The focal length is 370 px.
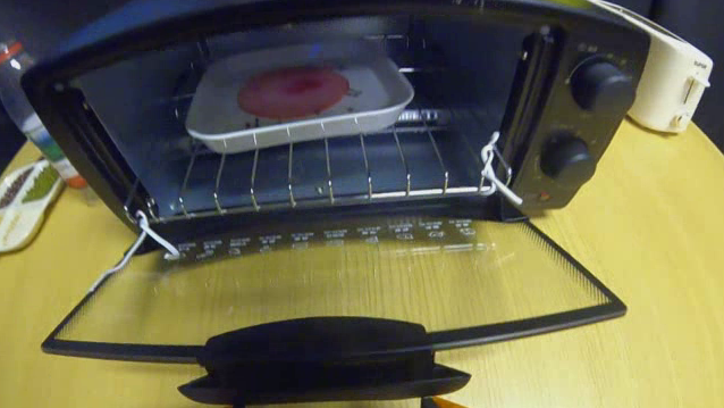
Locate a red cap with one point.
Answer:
(6, 53)

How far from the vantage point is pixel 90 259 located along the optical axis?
237 mm

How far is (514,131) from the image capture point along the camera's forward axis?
0.584ft

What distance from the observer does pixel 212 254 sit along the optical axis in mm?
228

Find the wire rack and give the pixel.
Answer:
(302, 175)

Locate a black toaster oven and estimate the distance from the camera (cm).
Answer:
(572,117), 16.5 cm

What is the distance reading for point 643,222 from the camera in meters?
0.267

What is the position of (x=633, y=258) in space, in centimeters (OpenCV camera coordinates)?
(22.8, 4.2, 23.8)

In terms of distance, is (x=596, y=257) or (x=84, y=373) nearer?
(x=84, y=373)

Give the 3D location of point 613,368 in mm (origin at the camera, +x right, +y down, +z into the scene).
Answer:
(170, 115, 172)

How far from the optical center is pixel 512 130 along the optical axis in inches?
7.01

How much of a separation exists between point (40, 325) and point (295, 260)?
0.738 ft

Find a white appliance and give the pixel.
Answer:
(668, 78)

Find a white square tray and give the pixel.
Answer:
[379, 105]

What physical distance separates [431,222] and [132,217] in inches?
7.69

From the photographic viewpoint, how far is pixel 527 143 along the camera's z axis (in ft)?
0.595

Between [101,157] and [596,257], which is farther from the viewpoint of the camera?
[596,257]

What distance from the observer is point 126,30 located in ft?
0.360

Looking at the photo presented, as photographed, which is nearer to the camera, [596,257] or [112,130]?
[112,130]

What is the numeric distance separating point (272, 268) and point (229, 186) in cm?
6.5

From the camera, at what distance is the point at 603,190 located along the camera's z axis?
295 mm

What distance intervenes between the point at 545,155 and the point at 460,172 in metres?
0.057
